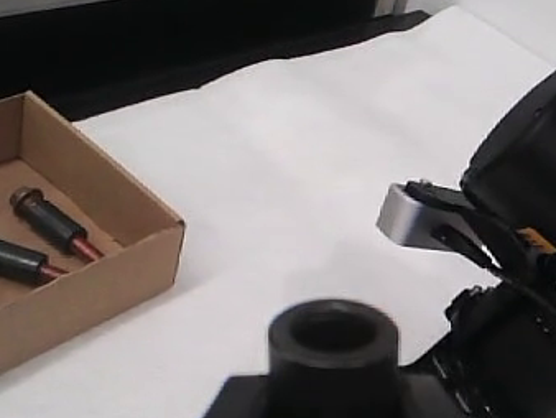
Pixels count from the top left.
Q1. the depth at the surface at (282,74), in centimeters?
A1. 70.1 centimeters

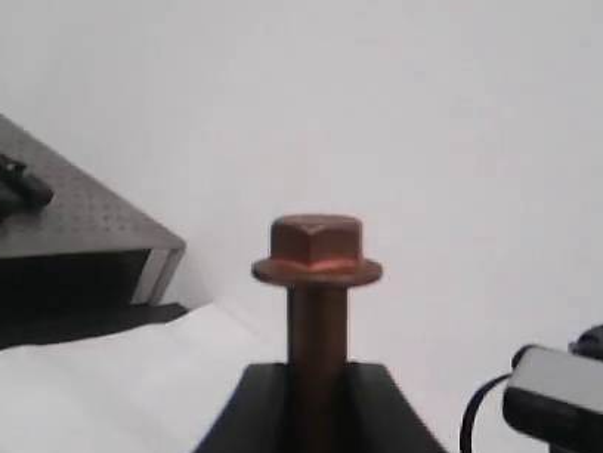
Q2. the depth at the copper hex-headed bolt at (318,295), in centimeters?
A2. 10.5 centimeters

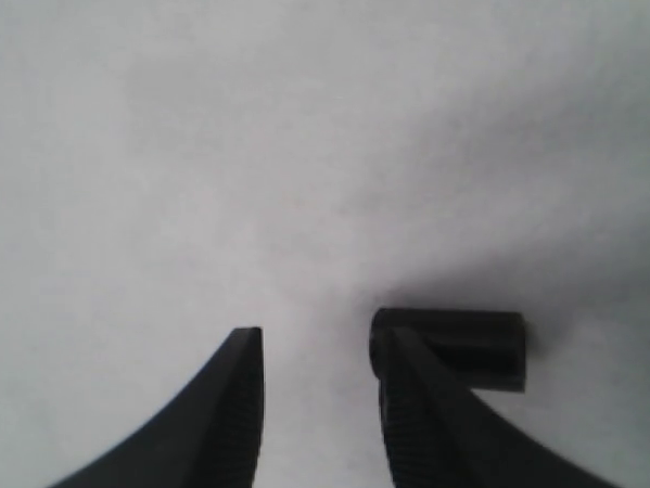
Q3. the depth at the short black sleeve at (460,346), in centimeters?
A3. 12.4 centimeters

